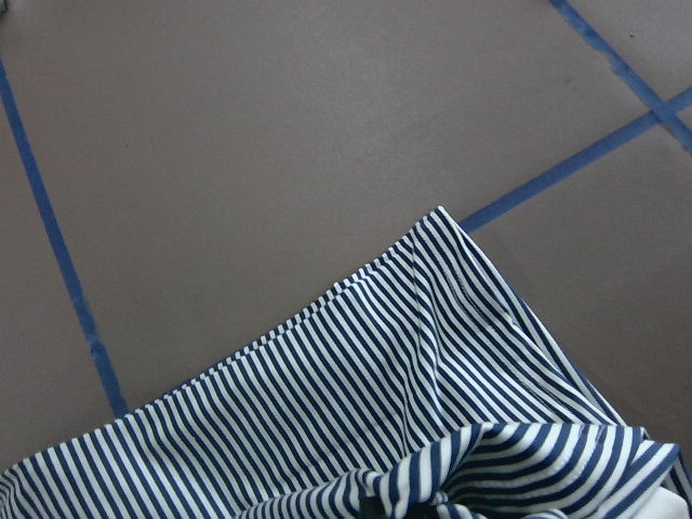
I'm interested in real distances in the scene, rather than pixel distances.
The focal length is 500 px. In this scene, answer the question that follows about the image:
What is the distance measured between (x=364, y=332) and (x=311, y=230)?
0.08 metres

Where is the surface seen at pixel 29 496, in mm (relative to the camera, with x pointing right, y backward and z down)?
(-183, -287, 138)

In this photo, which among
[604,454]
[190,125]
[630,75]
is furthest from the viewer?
[190,125]

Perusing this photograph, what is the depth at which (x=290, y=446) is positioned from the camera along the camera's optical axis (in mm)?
285

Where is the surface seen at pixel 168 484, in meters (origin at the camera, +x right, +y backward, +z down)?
(-0.102, -0.285, 0.130)

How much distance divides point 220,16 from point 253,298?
23.8cm

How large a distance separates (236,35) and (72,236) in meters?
0.20

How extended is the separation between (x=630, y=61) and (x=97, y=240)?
0.39m

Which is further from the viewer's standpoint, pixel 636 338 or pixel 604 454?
pixel 636 338

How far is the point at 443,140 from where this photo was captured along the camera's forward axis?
339mm

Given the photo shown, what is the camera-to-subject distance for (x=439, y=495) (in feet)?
0.64

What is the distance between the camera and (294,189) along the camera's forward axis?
34.5 centimetres

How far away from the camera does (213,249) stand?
340 mm

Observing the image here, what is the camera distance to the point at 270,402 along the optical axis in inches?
11.51

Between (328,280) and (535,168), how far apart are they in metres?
0.15

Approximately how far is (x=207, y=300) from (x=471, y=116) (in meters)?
0.22

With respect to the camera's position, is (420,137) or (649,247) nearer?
(649,247)

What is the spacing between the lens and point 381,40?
371 millimetres

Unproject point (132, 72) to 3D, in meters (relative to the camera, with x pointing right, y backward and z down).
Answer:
(-0.172, -0.399, -0.148)

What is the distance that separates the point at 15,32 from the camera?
0.43 m

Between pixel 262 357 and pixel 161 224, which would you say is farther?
pixel 161 224

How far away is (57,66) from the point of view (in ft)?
1.35

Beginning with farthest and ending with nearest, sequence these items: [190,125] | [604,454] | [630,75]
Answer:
[190,125] > [630,75] > [604,454]
